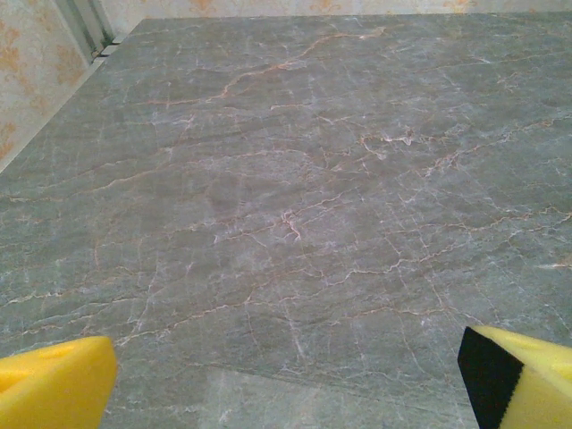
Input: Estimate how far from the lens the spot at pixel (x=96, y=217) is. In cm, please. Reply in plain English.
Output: Looking through the camera, the spot at pixel (x=96, y=217) is about 22.6 centimeters away.
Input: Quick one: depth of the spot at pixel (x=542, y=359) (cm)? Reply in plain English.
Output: Along the camera's viewing axis, the spot at pixel (x=542, y=359) is 7.0 centimeters out.
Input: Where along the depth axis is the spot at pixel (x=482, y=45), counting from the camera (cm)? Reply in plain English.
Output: The spot at pixel (x=482, y=45) is at a depth of 32.8 centimeters.
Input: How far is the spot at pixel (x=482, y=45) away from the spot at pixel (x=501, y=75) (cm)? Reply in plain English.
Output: Measured point to point, the spot at pixel (x=482, y=45) and the spot at pixel (x=501, y=75) are 5.5 centimeters apart.
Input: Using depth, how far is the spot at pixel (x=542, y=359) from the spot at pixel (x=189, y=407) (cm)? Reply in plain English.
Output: Measured point to point, the spot at pixel (x=542, y=359) and the spot at pixel (x=189, y=407) are 13.5 centimeters apart.
